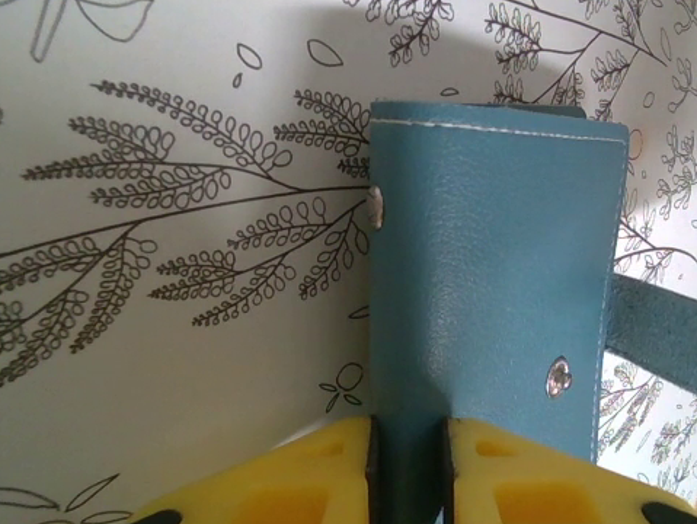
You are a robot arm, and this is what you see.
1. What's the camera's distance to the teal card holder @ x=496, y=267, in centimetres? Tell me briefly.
Roughly 9.1 cm.
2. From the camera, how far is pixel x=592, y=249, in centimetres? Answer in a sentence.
Pixel x=592, y=249 sits about 11.5 cm away.
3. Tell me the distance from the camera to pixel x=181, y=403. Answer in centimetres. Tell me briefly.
Maybe 8.9 cm.
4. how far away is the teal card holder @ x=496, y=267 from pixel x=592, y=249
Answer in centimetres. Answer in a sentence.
The distance is about 3.6 cm.
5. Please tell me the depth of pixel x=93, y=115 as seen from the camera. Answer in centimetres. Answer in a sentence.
It's about 7.4 cm away.
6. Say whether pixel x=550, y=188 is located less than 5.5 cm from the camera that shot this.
No
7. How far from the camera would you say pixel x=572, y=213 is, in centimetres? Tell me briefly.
Approximately 10.5 cm.
